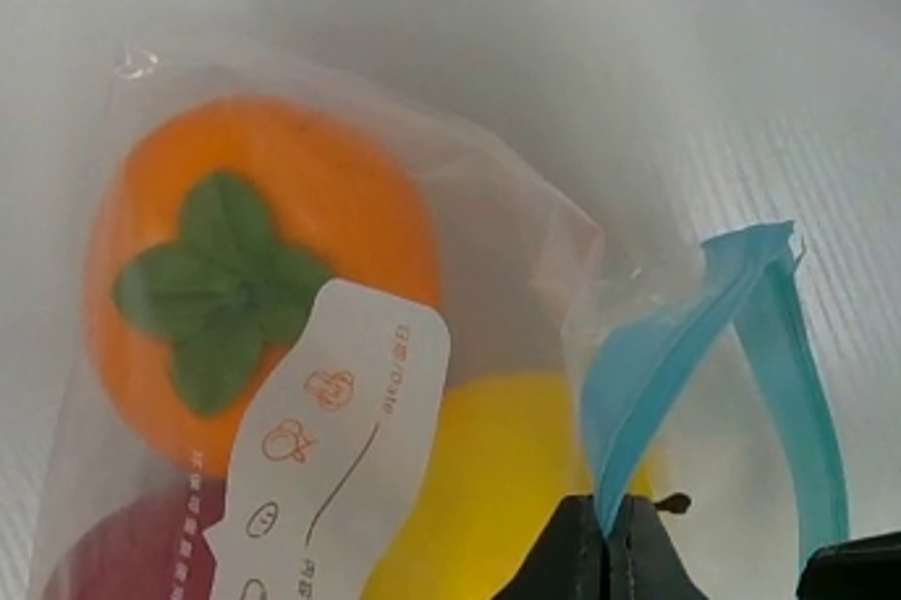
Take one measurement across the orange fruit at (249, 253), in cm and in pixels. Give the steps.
Real size ~ 7.7 cm
Edge pixels: (98, 373), (381, 149)
Size in pixels = sqrt((381 - 98)**2 + (373 - 149)**2) = 361 px
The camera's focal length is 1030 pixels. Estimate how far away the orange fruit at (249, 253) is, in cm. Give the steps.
Distance from the camera = focal length * real size / size in pixels = 1030 * 7.7 / 361 = 22.0 cm
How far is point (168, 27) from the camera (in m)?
0.260
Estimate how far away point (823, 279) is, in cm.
29.7
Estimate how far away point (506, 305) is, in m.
0.278
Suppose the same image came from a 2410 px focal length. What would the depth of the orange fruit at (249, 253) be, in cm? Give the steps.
Distance from the camera = focal length * real size / size in pixels = 2410 * 7.7 / 361 = 51.4 cm
